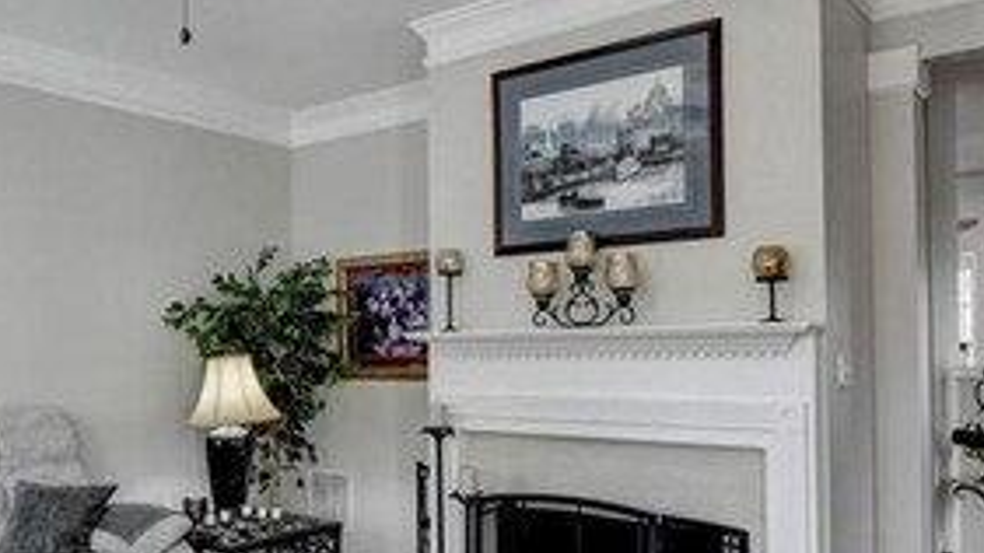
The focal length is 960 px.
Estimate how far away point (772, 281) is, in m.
2.959
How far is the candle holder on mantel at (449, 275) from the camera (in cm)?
380.7
